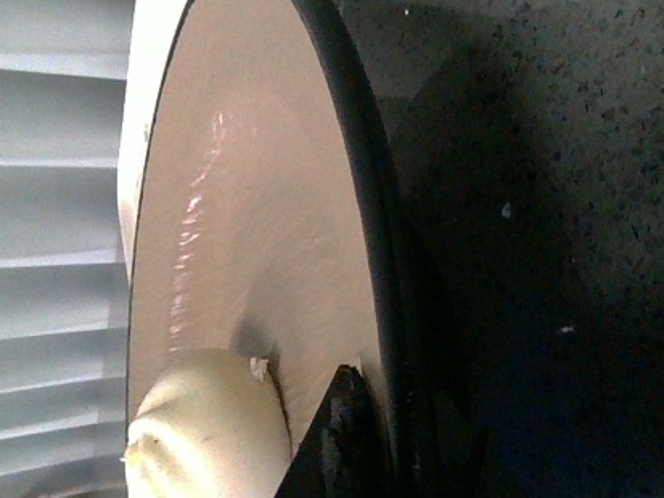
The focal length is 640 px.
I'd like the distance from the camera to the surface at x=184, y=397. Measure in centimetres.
16.5 centimetres
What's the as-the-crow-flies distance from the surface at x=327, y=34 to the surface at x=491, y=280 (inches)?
2.9 inches
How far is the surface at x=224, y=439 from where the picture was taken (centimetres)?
15.6 centimetres
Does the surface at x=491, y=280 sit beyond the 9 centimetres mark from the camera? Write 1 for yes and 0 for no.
1
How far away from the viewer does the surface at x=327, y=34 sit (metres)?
0.096 metres
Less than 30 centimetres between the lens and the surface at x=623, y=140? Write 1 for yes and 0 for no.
1
